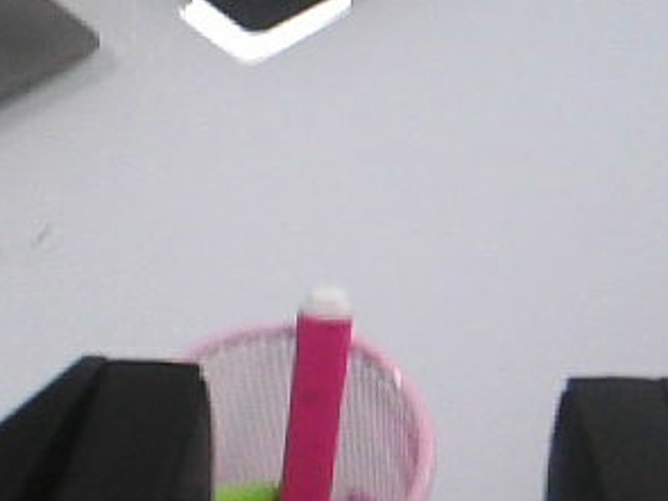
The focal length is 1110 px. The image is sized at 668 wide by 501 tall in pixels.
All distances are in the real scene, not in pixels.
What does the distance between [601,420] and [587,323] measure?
1.166 ft

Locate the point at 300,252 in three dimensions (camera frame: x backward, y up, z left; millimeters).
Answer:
(-485, -1, 15)

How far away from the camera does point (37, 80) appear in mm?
563

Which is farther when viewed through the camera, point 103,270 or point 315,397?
point 103,270

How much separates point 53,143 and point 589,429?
467 mm

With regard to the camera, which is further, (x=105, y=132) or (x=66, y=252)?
(x=105, y=132)

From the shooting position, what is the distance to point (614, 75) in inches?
21.54

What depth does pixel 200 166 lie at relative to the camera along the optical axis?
1.717ft

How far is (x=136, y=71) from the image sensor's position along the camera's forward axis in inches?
22.46

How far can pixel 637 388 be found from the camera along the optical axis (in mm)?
110

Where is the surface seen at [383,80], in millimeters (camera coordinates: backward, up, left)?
(-555, 86, -25)

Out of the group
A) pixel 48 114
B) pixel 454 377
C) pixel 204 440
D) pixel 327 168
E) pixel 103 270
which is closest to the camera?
pixel 204 440

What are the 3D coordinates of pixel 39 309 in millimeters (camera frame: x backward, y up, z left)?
(-474, -24, 122)

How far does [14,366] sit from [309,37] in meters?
0.23

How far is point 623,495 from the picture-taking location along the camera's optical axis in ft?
0.31

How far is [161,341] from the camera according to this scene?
18.09 inches

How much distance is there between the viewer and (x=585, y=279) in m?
0.47

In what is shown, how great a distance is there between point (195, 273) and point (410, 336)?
9.8cm

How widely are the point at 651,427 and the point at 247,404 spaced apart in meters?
0.26

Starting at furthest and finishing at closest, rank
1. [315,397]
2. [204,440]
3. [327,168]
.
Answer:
[327,168] → [315,397] → [204,440]

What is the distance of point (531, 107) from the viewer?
0.54 metres

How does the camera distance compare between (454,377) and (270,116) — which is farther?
(270,116)

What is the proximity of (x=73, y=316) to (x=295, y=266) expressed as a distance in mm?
94
